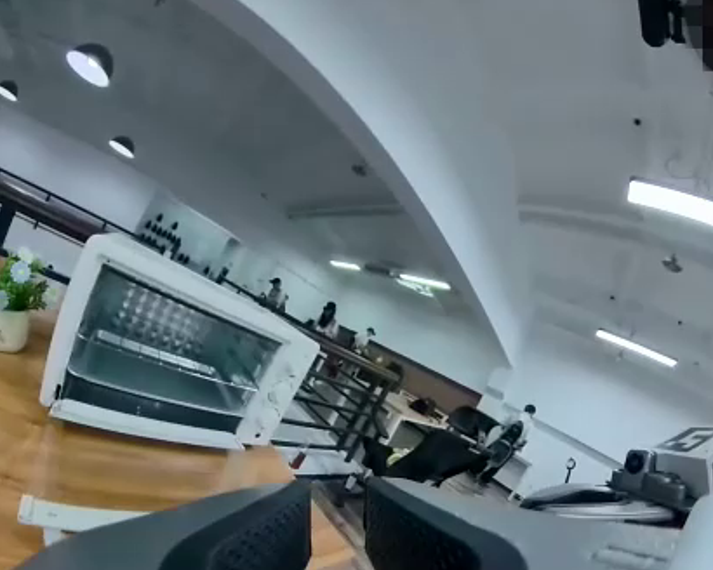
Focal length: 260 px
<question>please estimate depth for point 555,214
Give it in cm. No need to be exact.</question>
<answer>About 273 centimetres.</answer>
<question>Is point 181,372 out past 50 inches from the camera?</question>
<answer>no</answer>
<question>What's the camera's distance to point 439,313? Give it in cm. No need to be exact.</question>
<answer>Estimated at 556 centimetres.</answer>
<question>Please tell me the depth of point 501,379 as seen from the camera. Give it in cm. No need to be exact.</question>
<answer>I'd say 451 centimetres.</answer>
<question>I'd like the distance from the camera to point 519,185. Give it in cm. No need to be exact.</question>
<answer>Looks like 278 centimetres.</answer>
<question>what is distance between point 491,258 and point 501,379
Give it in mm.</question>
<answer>2930 millimetres</answer>
